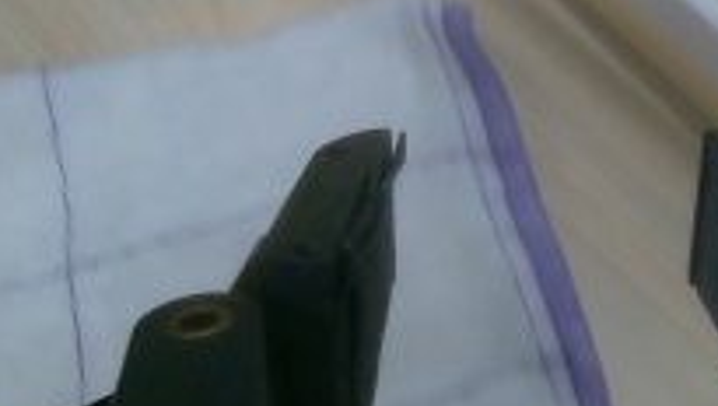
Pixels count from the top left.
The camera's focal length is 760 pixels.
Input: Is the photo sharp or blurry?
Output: Somewhat blurry
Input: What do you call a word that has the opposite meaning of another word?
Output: An antonym
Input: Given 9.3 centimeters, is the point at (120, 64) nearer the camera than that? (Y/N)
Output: N
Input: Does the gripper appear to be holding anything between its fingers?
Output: No, nothing can be seen held between the gripper's fingers.
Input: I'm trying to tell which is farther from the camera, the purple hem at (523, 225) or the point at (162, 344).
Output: the purple hem at (523, 225)
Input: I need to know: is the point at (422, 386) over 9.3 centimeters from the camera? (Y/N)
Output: Y
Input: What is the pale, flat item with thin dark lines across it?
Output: A cloth
